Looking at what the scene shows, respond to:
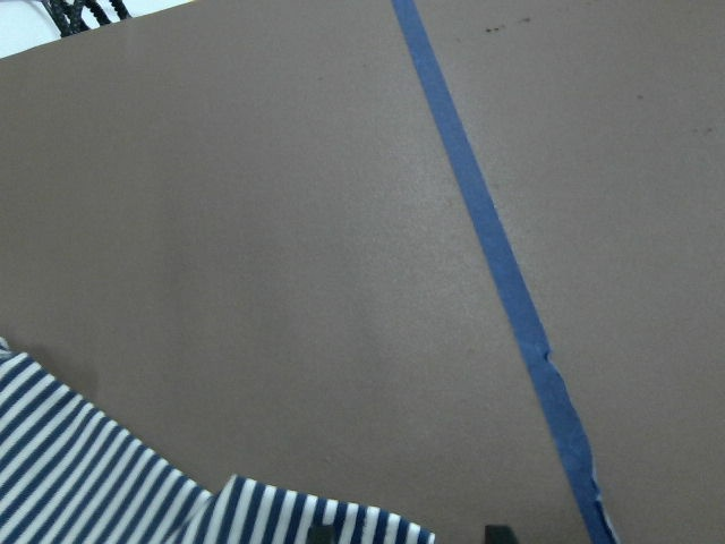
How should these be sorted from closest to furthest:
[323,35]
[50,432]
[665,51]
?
1. [50,432]
2. [665,51]
3. [323,35]

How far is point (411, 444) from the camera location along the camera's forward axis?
0.168 metres

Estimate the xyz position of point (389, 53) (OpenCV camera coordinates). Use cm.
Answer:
(1.2, -10.0, 24.2)

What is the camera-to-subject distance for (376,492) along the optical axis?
16.4cm

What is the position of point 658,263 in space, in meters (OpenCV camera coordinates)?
(0.103, -0.002, 0.183)

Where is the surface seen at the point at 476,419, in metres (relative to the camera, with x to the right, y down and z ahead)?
(0.036, 0.048, 0.169)

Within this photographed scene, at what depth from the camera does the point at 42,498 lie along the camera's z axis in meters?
0.173

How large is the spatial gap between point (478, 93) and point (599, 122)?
0.051m

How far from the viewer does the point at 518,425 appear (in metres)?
0.167

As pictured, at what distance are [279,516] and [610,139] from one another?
18.2 centimetres

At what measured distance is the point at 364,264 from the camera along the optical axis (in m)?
0.198

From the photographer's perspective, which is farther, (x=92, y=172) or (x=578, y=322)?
(x=92, y=172)

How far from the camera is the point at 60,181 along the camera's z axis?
0.235 metres

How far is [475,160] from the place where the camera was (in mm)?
211

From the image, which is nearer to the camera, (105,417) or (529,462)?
(529,462)

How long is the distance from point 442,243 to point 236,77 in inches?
5.16

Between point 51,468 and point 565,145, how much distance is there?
22.3 centimetres

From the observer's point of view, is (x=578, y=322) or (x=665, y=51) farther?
(x=665, y=51)

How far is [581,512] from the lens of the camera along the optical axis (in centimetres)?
15.4

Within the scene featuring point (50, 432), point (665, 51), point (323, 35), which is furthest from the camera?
point (323, 35)

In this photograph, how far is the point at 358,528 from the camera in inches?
6.16

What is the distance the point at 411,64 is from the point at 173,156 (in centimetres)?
11.4

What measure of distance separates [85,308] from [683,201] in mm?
231
